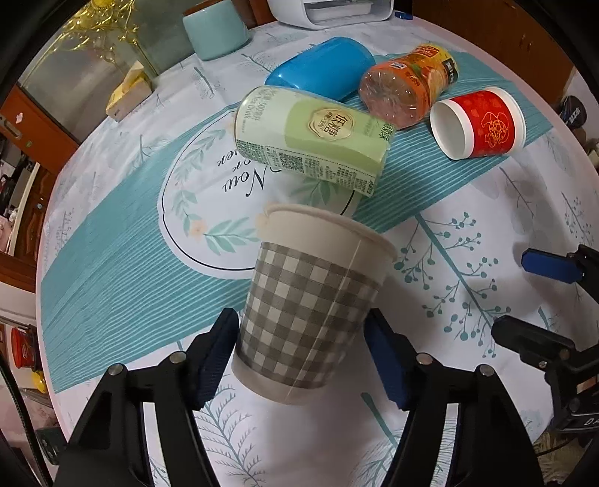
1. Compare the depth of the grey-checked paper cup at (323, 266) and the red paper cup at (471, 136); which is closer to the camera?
grey-checked paper cup
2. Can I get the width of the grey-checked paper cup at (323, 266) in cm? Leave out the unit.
5.3
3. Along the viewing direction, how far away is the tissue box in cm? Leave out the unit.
28.1
